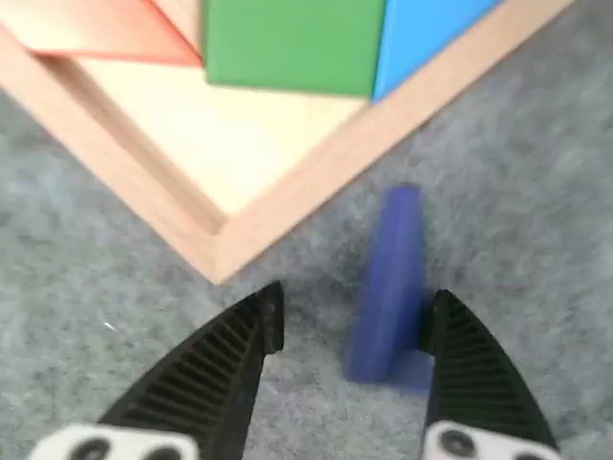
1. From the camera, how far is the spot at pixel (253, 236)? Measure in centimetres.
10.2 cm
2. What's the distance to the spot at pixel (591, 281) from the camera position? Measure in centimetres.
11.9 cm
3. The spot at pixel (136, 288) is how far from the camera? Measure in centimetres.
11.5 cm
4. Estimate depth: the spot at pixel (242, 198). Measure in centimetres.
10.5 cm
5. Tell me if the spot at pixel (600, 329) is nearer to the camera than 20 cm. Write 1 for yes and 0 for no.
1
